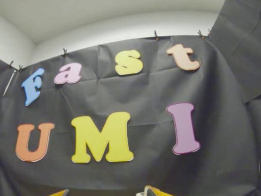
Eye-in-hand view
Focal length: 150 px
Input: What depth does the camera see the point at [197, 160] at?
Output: The depth is 686 mm.
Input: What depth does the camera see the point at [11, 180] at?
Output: The depth is 669 mm.
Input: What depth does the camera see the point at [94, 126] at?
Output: The depth is 854 mm.
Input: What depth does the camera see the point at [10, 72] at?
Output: The depth is 1359 mm.
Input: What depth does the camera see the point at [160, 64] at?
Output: The depth is 1089 mm.
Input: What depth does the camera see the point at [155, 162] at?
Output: The depth is 692 mm.
